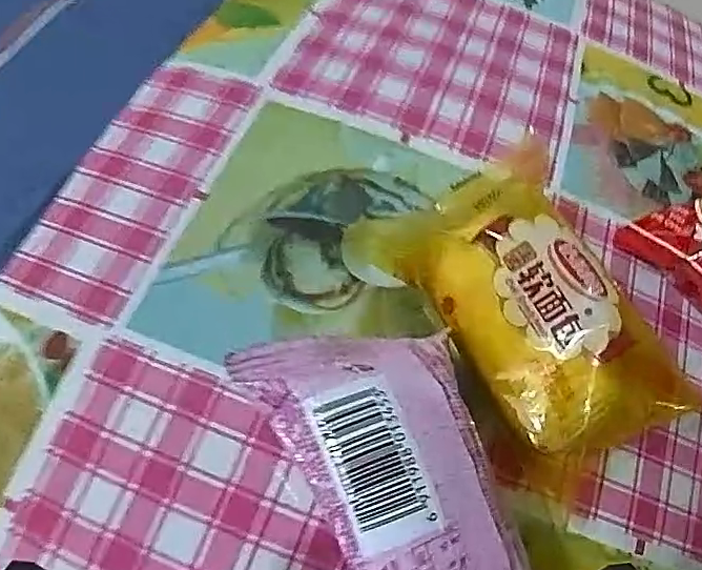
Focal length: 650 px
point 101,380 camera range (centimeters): 18.9
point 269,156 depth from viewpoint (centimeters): 24.7
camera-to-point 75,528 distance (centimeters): 16.4
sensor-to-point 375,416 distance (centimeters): 15.1
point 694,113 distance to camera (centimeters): 30.5
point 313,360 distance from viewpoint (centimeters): 16.3
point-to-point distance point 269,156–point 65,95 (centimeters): 9.9
